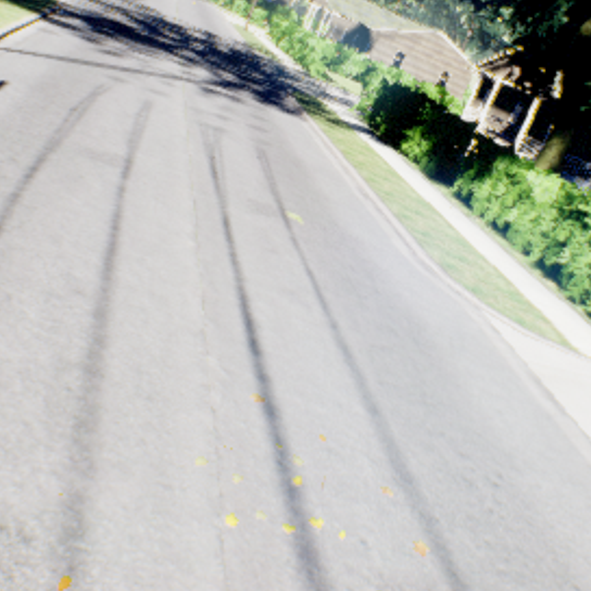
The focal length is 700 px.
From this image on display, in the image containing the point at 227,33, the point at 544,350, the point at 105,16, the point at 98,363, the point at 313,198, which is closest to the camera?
the point at 98,363

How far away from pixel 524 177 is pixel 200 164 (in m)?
8.46

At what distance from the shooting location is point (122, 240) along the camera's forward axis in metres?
8.69

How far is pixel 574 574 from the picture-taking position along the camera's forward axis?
6.13m

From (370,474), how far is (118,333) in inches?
102

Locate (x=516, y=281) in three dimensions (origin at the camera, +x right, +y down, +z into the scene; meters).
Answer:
(4.46, -0.31, 13.87)

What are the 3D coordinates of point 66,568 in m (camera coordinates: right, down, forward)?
(-1.23, 1.44, 4.50)

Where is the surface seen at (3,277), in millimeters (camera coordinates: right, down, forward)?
(-2663, -247, 6937)

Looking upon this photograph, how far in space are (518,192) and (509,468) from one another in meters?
11.1

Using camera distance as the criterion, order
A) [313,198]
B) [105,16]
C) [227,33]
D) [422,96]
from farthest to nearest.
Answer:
[227,33] > [105,16] > [422,96] > [313,198]

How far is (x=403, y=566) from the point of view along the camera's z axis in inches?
216

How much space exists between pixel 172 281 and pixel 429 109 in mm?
16565

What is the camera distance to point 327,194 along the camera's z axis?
1480cm

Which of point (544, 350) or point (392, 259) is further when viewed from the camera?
point (392, 259)

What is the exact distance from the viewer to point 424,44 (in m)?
61.0

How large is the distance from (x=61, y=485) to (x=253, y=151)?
38.3 ft

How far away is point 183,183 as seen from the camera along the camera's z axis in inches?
457

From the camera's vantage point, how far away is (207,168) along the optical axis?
12991mm

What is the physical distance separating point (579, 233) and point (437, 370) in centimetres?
763

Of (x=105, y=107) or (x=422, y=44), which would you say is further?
(x=422, y=44)

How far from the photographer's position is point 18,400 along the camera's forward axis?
18.2 ft

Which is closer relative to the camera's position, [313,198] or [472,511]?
[472,511]

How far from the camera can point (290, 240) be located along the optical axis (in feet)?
36.4
